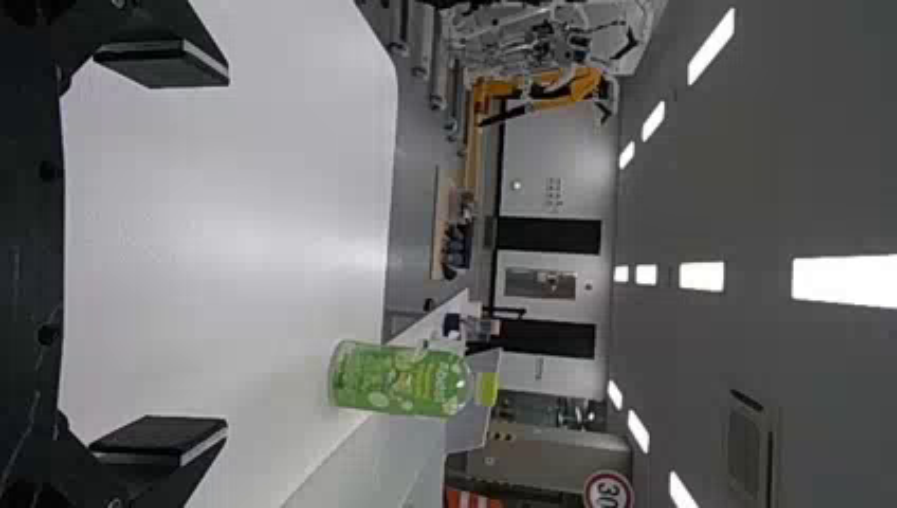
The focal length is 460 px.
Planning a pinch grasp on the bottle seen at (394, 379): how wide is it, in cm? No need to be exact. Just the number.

6

